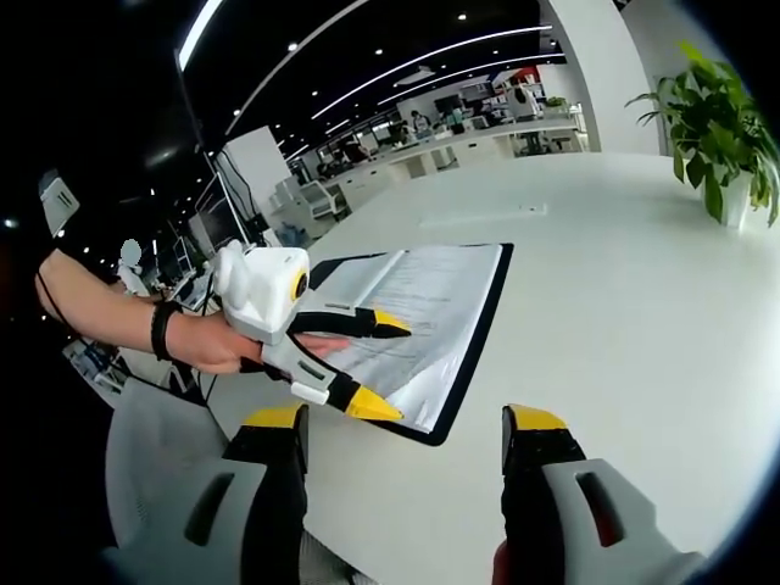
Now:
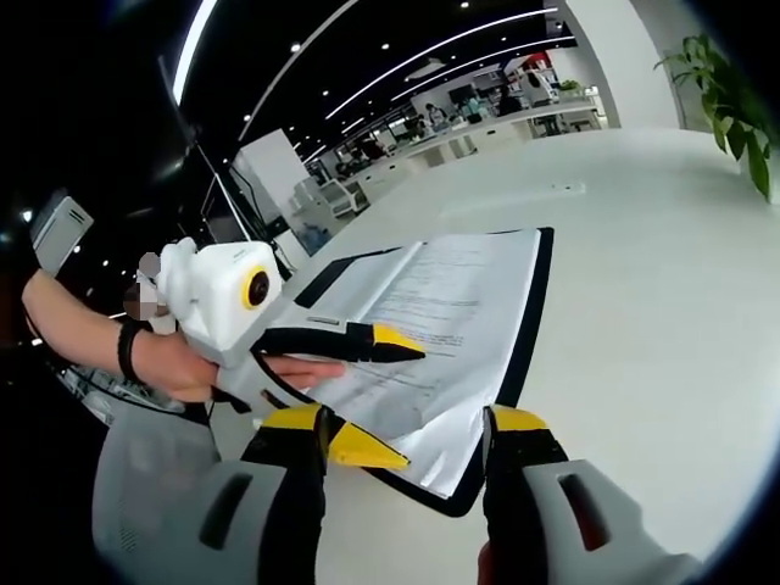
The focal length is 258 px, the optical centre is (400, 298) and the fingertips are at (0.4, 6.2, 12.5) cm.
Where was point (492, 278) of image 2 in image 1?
[461, 281]
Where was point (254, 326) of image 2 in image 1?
[292, 312]
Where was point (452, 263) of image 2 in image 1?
[430, 269]
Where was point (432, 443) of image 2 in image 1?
[416, 394]
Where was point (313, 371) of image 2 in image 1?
[326, 344]
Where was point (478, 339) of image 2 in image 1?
[448, 325]
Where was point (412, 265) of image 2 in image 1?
[396, 268]
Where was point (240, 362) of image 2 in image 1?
[280, 340]
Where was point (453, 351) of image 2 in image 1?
[430, 332]
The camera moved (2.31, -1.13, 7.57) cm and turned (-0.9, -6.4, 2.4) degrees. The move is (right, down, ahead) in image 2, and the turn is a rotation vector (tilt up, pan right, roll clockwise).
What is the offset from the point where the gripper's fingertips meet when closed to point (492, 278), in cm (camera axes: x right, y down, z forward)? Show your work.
In image 1: (461, 281)
Lens distortion: small
Without the rotation = (461, 281) rotated by (0.9, 6.4, -2.4) degrees = (492, 273)
Shift in y = 273 − 278 = -5 px, too small to triangulate
Estimated depth ≈ 25.6 cm
Right of the camera ≈ 9.7 cm
Down from the camera ≈ -2.0 cm
From the fingertips = (right, down, depth) − fingertips = (9.7, -2.0, 25.6) − (0.4, 6.2, 12.5) = (9.3, -8.2, 13.1) cm
Would the fingertips close on that exact spot? no
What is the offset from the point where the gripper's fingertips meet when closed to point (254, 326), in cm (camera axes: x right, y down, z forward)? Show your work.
In image 1: (292, 312)
Lens distortion: too large to triangulate
Estimated depth ≈ 14.8 cm
Right of the camera ≈ -9.5 cm
Down from the camera ≈ 1.8 cm
From the fingertips = (right, down, depth) − fingertips = (-9.5, 1.8, 14.8) − (0.4, 6.2, 12.5) = (-9.9, -4.4, 2.3) cm
Would the fingertips close on that exact spot? no
